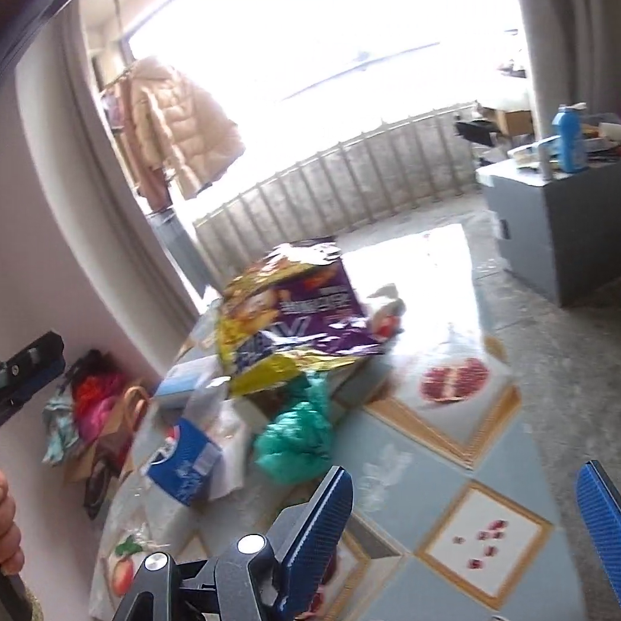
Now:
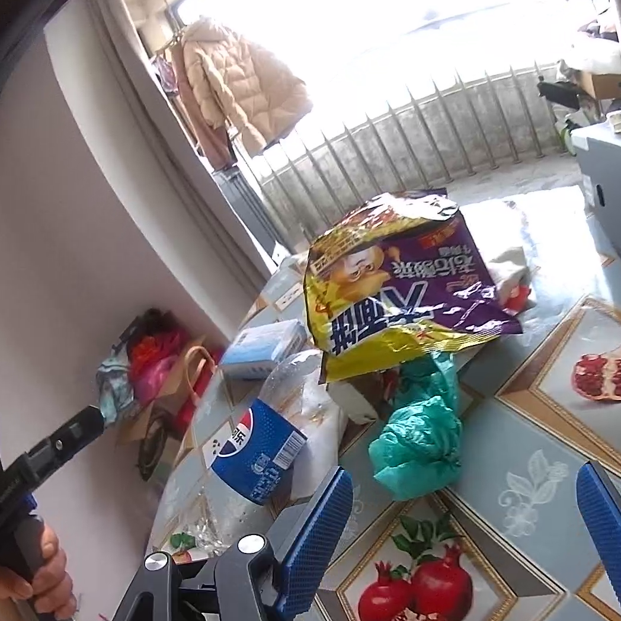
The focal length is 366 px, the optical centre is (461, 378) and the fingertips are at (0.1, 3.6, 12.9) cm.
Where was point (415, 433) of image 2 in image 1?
[288, 430]
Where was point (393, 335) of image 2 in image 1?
[278, 359]
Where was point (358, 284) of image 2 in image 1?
[255, 320]
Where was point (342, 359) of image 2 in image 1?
[241, 380]
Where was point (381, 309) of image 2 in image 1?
[270, 339]
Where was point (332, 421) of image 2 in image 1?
[241, 435]
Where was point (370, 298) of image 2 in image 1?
[262, 331]
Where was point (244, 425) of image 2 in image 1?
[171, 438]
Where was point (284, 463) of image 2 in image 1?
[203, 470]
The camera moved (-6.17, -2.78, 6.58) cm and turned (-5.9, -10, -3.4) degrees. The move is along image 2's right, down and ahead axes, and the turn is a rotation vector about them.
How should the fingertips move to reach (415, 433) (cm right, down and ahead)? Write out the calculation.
In image 1: (288, 430)
Lens distortion: too large to triangulate
Depth by eye ~ 21.7 cm
Right of the camera = (x - centre x) * depth / focal length = (415 - 461) * 21.7 / 366 = -2.7 cm
Down from the camera = (y - centre y) * depth / focal length = (433 - 378) * 21.7 / 366 = 3.3 cm
From the fingertips = (right, down, depth) - fingertips = (-2.7, 3.3, 21.7) - (0.1, 3.6, 12.9) = (-2.8, -0.3, 8.8) cm
Would closing now pinch that exact spot? no
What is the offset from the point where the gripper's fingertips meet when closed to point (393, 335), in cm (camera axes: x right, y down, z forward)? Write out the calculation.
In image 1: (278, 359)
Lens distortion: too large to triangulate
Depth by eye ~ 26.2 cm
Right of the camera = (x - centre x) * depth / focal length = (393 - 461) * 26.2 / 366 = -4.9 cm
Down from the camera = (y - centre y) * depth / focal length = (335 - 378) * 26.2 / 366 = -3.1 cm
From the fingertips = (right, down, depth) - fingertips = (-4.9, -3.1, 26.2) - (0.1, 3.6, 12.9) = (-5.0, -6.7, 13.3) cm
Would closing now pinch that exact spot? no
